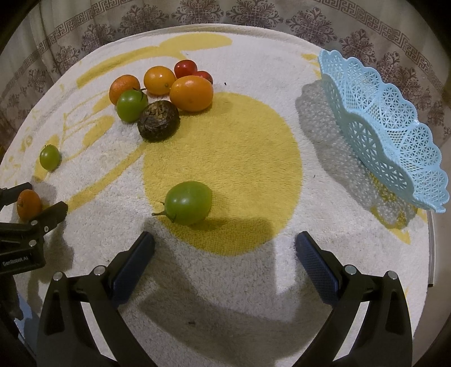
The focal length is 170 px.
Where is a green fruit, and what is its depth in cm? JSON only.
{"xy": [188, 200], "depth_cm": 9.6}
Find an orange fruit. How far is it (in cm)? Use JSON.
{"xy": [191, 92], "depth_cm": 13.6}
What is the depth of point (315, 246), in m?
0.084
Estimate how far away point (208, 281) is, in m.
0.096
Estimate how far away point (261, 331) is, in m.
0.080
